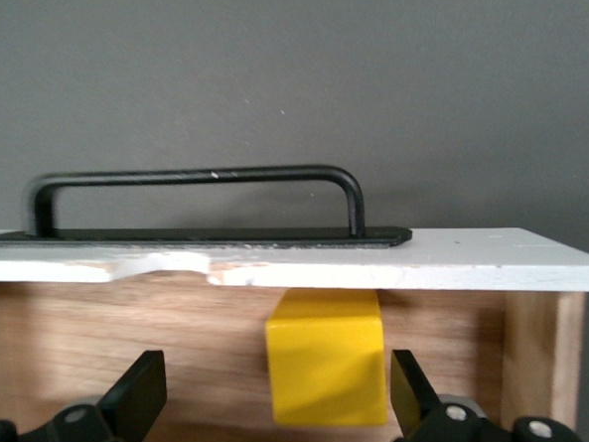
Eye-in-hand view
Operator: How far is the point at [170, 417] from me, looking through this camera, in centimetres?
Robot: 22.5 centimetres
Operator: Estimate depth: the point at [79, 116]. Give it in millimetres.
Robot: 331 millimetres
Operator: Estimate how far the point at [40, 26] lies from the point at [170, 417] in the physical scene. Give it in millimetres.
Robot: 329 millimetres
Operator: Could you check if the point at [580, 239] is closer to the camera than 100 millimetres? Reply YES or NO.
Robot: NO
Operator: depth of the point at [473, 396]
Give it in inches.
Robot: 7.8 inches
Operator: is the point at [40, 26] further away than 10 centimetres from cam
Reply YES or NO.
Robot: YES
